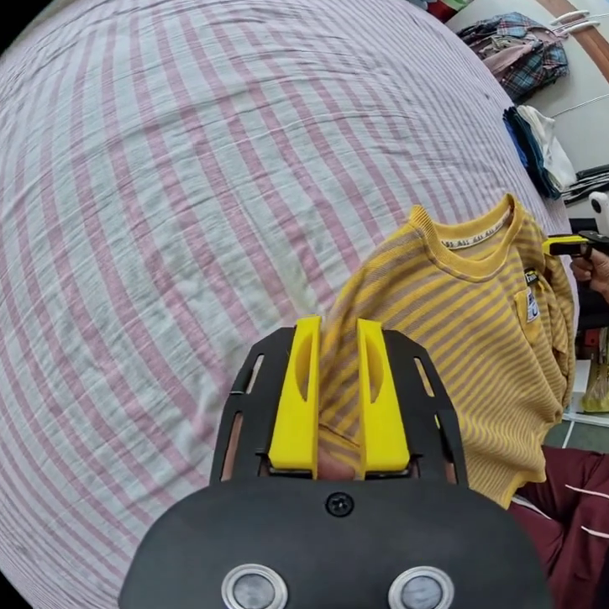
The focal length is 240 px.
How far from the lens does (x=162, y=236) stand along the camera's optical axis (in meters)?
0.141

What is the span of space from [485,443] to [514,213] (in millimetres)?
328

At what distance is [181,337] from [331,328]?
10.0 centimetres

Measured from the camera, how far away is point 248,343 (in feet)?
0.506

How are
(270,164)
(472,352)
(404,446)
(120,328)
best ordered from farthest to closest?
(472,352)
(270,164)
(120,328)
(404,446)

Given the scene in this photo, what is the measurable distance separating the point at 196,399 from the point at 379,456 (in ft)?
0.409

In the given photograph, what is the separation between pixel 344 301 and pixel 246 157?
13.5 cm

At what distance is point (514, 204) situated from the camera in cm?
25.0

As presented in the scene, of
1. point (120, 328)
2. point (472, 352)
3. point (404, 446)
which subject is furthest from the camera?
point (472, 352)

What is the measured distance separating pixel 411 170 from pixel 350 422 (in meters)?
0.247

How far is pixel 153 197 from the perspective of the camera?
5.48 inches

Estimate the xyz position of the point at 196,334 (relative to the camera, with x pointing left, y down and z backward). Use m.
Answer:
(0.070, 0.018, -0.144)

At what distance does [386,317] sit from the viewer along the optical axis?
18.0 centimetres

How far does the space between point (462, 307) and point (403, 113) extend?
0.239 meters

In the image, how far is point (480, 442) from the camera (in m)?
0.203

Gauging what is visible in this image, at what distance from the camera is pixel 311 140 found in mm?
178

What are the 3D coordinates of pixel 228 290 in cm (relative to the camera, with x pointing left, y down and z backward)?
(5.1, -1.0, -15.3)

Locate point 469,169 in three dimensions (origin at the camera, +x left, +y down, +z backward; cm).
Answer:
(-22.5, -19.8, -25.2)

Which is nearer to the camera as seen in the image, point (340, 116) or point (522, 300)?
point (340, 116)

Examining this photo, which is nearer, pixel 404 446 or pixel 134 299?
pixel 404 446

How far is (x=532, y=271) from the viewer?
0.276 meters

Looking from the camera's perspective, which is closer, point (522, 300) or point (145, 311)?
point (145, 311)

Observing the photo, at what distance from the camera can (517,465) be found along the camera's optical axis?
0.232 meters
